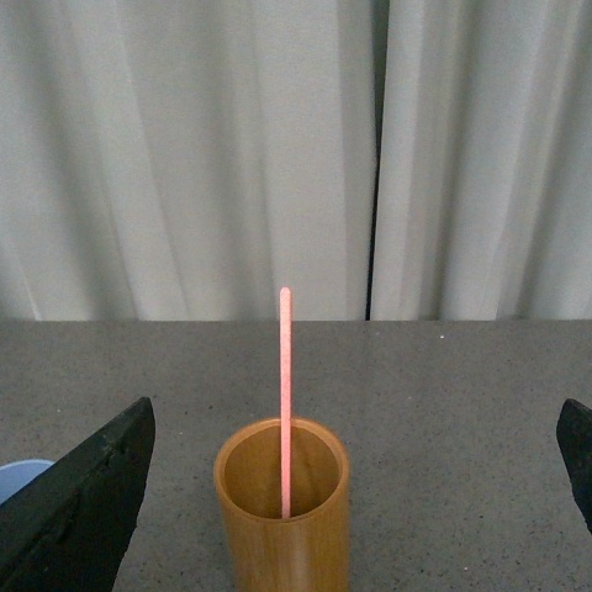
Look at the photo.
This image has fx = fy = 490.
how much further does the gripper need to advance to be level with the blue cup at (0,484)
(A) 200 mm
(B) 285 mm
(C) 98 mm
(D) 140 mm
(D)
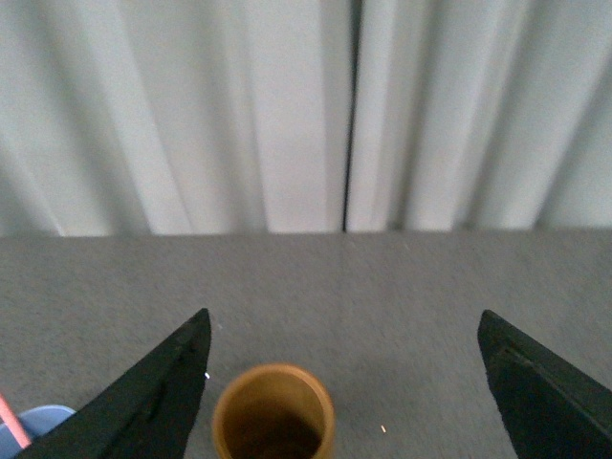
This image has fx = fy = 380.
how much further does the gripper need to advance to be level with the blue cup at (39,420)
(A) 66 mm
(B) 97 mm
(B)
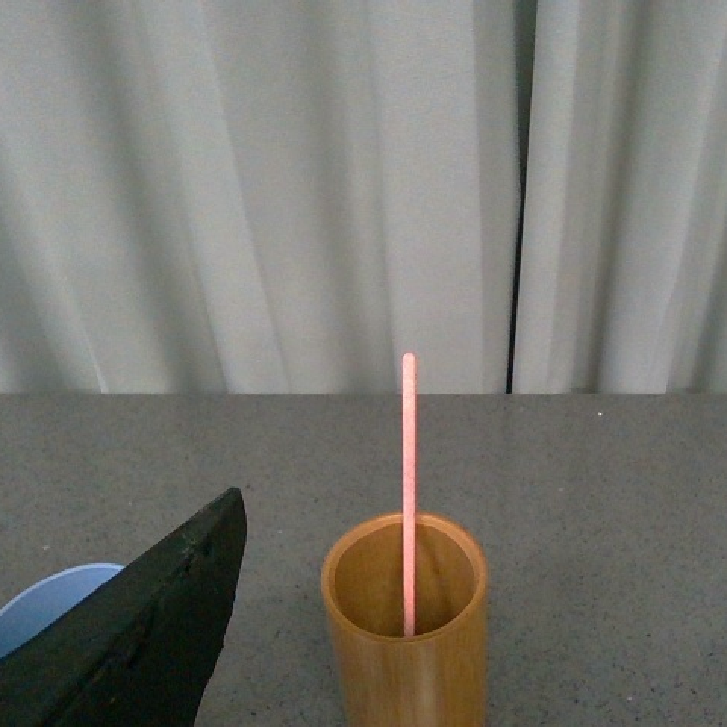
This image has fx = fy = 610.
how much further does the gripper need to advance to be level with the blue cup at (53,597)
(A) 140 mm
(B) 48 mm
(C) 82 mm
(A)
